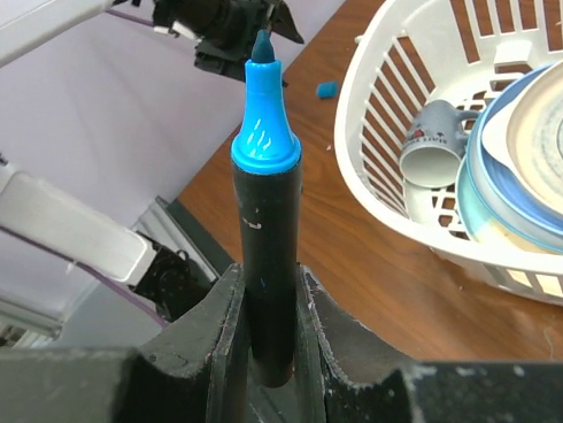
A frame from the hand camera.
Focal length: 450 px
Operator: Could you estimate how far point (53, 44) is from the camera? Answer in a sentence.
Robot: From the viewpoint of this photo, point (53, 44) is 64.0 centimeters away.
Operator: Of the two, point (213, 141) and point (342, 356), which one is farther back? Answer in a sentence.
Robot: Comparing how far point (213, 141) and point (342, 356) are from the camera, the farther is point (213, 141).
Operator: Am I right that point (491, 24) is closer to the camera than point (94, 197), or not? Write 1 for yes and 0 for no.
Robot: 1
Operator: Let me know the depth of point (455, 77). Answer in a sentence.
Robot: In this image, the depth of point (455, 77) is roughly 56.5 centimeters.
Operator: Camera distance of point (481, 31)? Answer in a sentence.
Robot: Along the camera's viewing axis, point (481, 31) is 53.9 centimeters out.
